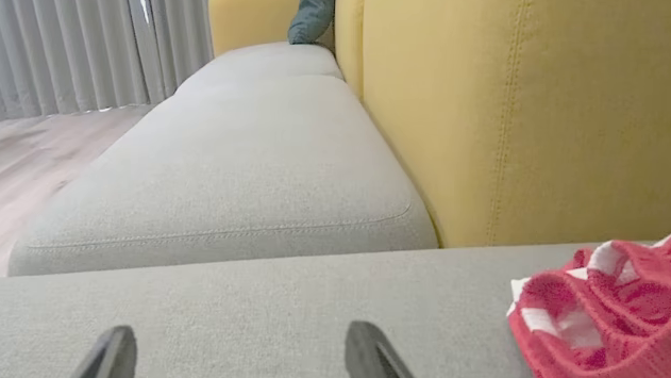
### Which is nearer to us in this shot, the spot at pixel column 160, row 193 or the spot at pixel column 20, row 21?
the spot at pixel column 160, row 193

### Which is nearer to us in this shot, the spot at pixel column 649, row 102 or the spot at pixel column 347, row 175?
the spot at pixel column 649, row 102

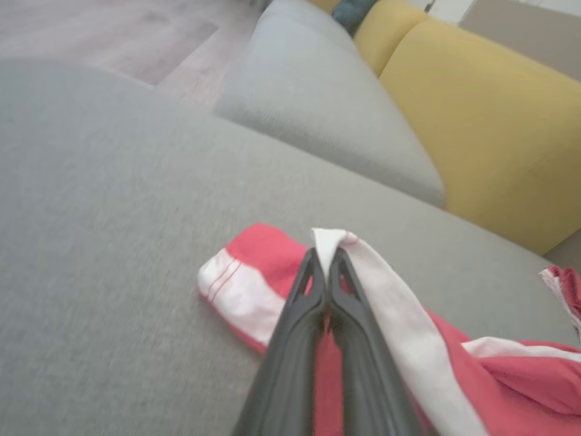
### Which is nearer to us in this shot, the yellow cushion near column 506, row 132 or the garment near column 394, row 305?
the garment

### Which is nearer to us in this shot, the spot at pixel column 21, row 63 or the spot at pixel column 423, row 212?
the spot at pixel column 21, row 63

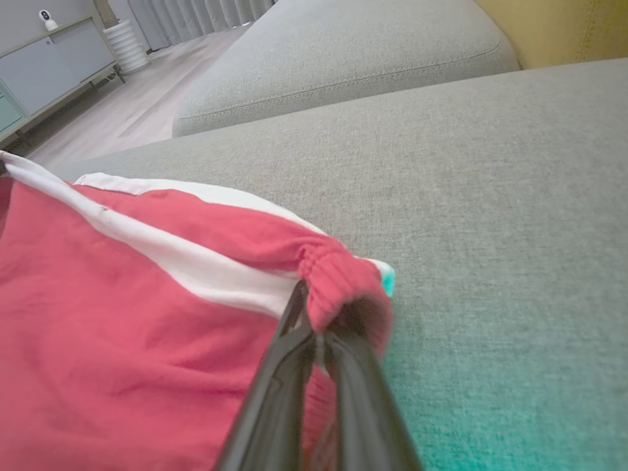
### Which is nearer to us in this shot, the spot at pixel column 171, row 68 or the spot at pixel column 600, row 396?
the spot at pixel column 600, row 396

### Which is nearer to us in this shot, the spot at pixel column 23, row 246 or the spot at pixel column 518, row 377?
the spot at pixel column 518, row 377

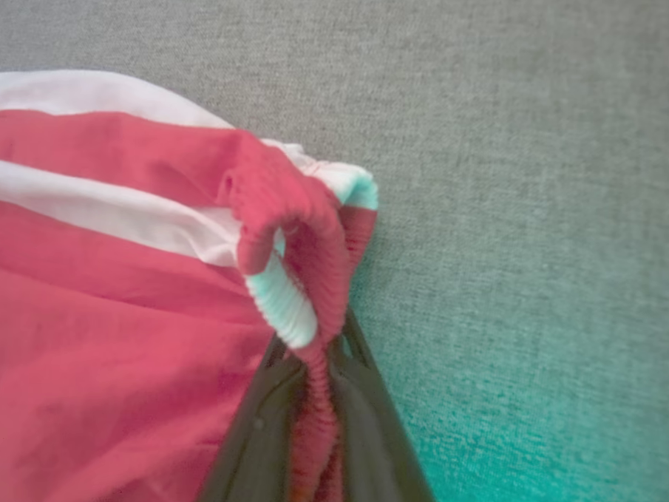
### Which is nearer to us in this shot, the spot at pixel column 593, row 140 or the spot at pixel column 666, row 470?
the spot at pixel column 666, row 470

